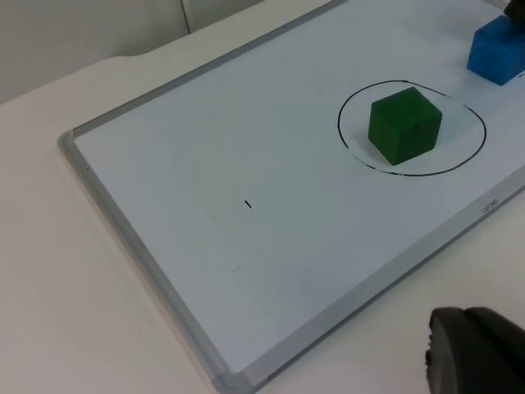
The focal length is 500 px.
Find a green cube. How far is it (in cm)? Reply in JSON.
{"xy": [404, 125], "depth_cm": 48.2}
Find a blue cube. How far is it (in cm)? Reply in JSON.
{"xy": [497, 52], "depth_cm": 55.6}
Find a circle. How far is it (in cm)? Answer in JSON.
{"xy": [354, 152], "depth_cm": 53.6}
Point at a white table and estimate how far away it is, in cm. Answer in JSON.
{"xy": [48, 271], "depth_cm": 48.3}
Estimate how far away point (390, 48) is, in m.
0.65
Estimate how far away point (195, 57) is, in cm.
69.4
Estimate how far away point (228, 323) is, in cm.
42.4
